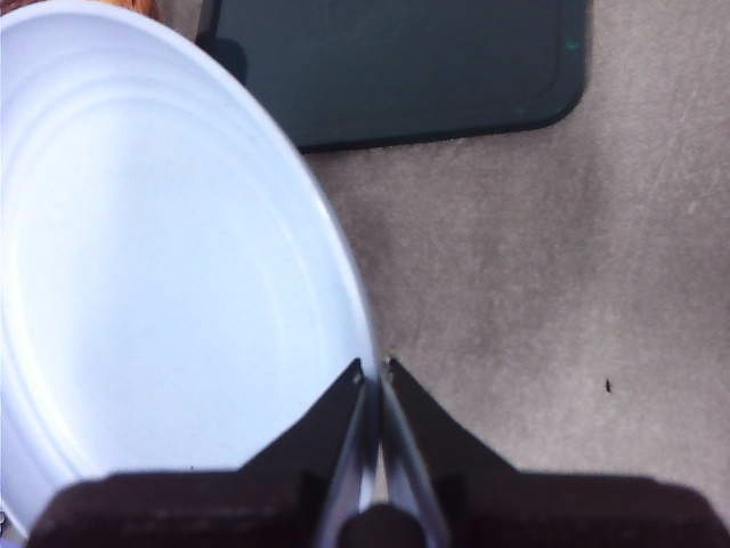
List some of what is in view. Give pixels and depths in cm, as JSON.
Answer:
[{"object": "black tray", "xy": [400, 63], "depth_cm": 30.7}]

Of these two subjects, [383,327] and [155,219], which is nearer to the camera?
[155,219]

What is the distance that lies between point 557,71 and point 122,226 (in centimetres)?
22.0

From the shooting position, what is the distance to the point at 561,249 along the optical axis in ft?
0.834

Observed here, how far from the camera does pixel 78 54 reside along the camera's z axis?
15.5 cm

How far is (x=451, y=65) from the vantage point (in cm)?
29.4

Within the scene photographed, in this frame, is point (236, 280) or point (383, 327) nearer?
point (236, 280)

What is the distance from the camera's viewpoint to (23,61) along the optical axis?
0.159 m

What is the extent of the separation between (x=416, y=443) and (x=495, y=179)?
0.692 feet

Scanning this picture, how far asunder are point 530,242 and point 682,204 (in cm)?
6.8

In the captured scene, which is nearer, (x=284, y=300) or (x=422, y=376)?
(x=284, y=300)

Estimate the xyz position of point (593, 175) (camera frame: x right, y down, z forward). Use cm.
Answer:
(10.8, -4.8, 25.5)

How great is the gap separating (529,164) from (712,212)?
85mm

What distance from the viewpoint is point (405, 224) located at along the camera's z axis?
11.49 inches

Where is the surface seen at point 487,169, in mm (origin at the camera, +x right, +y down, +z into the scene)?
(61, -56, 278)

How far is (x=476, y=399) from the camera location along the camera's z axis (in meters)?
0.257

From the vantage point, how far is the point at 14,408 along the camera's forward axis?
0.681ft

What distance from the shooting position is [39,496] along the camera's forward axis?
0.665 ft
